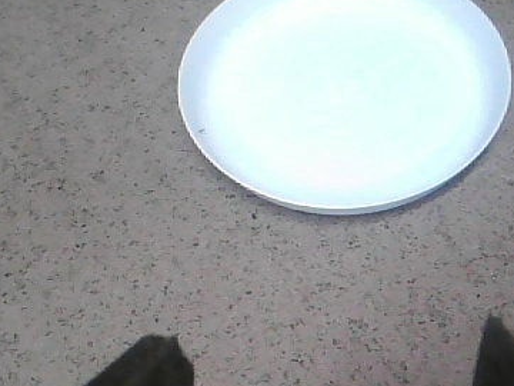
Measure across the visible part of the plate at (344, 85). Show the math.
Real span ~ 18.3 cm
Edge pixels: (177, 87), (510, 87)
Span in the image = 510 - 177 = 333 px
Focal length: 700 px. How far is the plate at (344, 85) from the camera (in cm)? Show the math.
Distance from the camera = focal length * real span / span in the image = 700 * 18.3 / 333 = 38.5 cm
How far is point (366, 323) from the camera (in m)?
0.33
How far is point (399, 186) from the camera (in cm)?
36.4
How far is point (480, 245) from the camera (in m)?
0.35
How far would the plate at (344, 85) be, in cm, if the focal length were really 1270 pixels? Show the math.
Distance from the camera = focal length * real span / span in the image = 1270 * 18.3 / 333 = 69.8 cm
